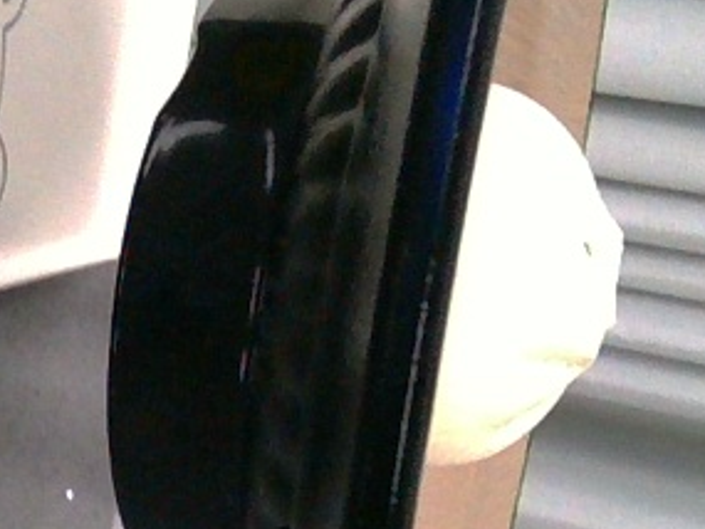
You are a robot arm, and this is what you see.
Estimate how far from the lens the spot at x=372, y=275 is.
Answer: Approximately 7 centimeters
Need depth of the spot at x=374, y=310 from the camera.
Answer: Approximately 7 centimeters
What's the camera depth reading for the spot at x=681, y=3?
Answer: Approximately 53 centimeters
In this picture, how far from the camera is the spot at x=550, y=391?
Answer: Approximately 15 centimeters
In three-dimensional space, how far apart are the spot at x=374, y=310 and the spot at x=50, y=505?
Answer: Approximately 47 centimeters
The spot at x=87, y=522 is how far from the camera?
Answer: Approximately 56 centimeters
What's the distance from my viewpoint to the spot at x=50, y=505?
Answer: Approximately 49 centimeters
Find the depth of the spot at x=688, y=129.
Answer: Approximately 54 centimeters
